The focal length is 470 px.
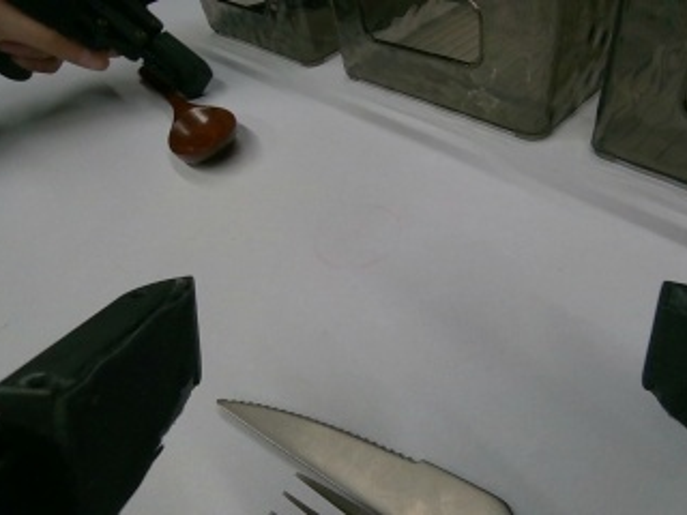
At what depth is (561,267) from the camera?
0.17m

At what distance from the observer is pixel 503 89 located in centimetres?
21.9

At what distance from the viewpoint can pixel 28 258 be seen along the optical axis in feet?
0.81

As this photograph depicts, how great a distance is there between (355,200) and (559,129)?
0.355ft

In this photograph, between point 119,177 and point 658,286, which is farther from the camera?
point 119,177

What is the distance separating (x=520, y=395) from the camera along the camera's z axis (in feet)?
0.47

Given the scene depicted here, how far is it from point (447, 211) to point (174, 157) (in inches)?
6.78

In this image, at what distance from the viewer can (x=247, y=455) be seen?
150 mm

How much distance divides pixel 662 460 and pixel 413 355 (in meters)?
0.08

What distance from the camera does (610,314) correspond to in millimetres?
154

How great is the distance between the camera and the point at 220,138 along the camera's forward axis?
26.3cm

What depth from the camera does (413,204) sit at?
0.695 feet

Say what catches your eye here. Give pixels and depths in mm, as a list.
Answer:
- serrated knife (348, 455): 142 mm

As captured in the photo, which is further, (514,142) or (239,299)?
(514,142)

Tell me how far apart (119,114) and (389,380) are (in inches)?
11.52

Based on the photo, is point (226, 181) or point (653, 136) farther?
point (226, 181)

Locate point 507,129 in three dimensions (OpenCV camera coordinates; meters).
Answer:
(0.084, -0.065, 0.234)

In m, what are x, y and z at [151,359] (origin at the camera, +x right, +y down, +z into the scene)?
(-0.030, 0.016, 0.075)
